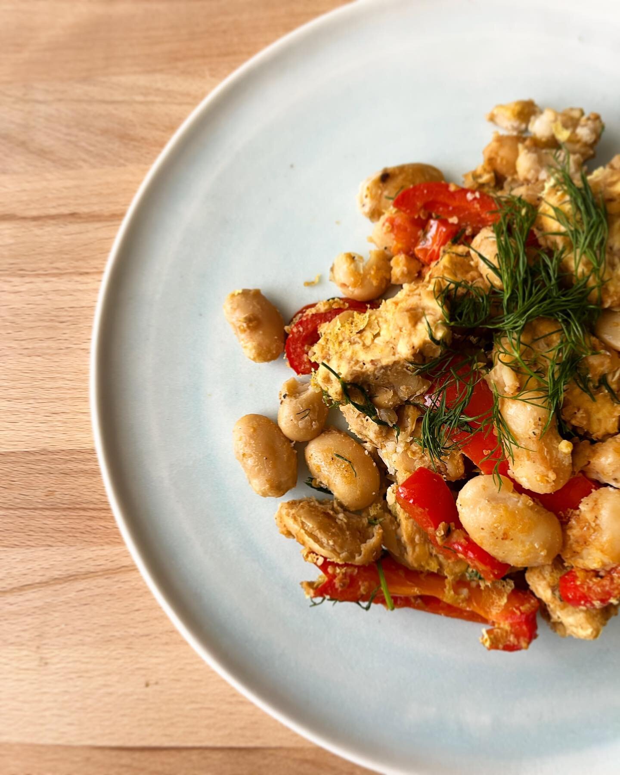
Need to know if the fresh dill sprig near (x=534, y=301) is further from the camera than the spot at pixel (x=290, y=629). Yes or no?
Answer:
No.
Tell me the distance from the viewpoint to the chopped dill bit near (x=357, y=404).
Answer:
27.0 cm.
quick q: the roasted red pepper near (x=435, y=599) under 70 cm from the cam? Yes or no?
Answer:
Yes.
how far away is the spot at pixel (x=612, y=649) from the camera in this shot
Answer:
28.9 cm.
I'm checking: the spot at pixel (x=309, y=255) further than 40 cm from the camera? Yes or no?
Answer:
No.
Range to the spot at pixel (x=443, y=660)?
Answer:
29.3 cm.
